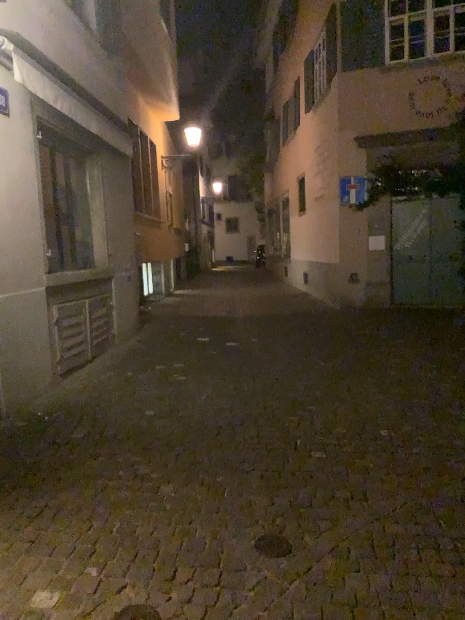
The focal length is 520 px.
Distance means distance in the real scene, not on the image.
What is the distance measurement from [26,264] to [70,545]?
9.27 ft

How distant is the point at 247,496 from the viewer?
9.80 feet

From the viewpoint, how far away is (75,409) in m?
4.41

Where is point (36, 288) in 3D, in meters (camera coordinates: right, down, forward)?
(-1.76, -0.14, 4.68)

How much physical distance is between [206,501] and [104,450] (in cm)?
100

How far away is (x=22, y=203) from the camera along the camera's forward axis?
4.59 meters

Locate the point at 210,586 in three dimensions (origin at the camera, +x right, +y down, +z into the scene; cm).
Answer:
(-9, 122, 223)

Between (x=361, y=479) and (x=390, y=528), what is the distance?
0.54m

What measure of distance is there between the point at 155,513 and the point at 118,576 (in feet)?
1.72

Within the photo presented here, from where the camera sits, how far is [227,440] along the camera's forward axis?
3.80 meters

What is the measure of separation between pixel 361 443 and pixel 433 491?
748 mm

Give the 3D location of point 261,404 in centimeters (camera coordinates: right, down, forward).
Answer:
(27, 90, 462)

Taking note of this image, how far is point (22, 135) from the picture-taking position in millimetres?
4633

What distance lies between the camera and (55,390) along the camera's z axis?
4961 millimetres

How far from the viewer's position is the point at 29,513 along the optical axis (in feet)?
9.07

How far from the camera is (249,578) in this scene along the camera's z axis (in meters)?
2.29

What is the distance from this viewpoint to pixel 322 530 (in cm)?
267
